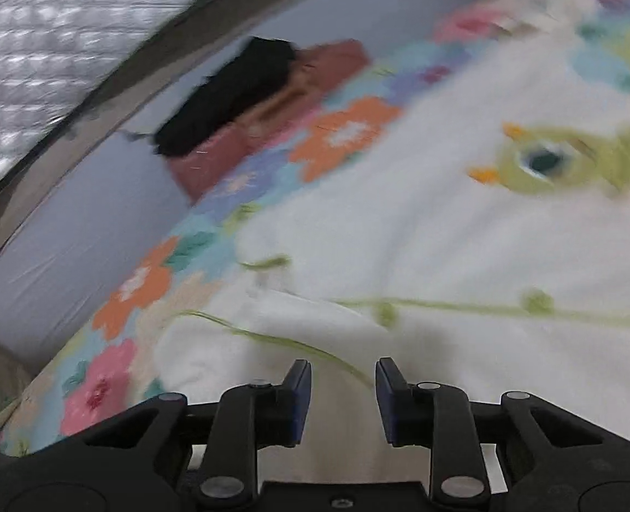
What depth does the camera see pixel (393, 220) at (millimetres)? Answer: 330mm
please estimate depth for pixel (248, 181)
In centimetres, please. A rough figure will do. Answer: 59cm
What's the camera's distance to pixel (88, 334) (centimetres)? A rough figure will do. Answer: 57cm
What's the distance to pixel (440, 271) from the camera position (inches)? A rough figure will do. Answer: 11in
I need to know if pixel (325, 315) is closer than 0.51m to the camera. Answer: yes
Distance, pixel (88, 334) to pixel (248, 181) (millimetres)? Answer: 348mm
